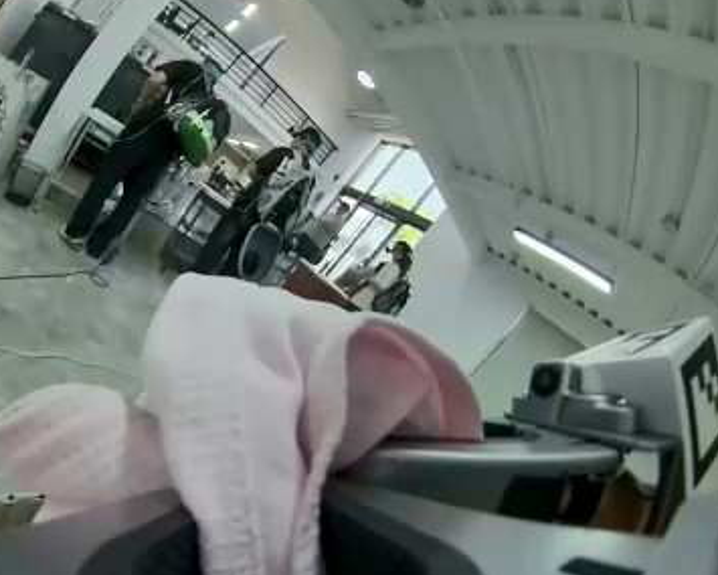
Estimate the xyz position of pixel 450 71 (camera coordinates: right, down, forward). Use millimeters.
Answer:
(859, -1843, 2462)

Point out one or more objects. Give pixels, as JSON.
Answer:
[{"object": "cloth", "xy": [280, 416]}]

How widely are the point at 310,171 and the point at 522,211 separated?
7.760 feet

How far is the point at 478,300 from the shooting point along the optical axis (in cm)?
490.0

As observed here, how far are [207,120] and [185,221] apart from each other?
1.081 m

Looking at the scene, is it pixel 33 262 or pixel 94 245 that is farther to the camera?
pixel 94 245

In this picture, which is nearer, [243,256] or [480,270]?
[243,256]

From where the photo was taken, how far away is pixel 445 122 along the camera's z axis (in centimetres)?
318.8

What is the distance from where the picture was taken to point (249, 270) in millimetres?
2267

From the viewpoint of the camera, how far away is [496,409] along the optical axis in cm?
428.3

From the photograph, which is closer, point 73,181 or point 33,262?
point 33,262

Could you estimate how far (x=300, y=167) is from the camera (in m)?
2.161

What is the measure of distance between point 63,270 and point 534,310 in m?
5.476

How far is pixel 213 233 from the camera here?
213.2 cm

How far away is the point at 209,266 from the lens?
84.60 inches

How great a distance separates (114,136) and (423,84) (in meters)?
2.746

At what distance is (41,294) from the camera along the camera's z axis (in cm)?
88.2

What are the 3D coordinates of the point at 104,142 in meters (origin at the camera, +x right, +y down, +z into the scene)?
(-1.855, -1.212, 1.729)
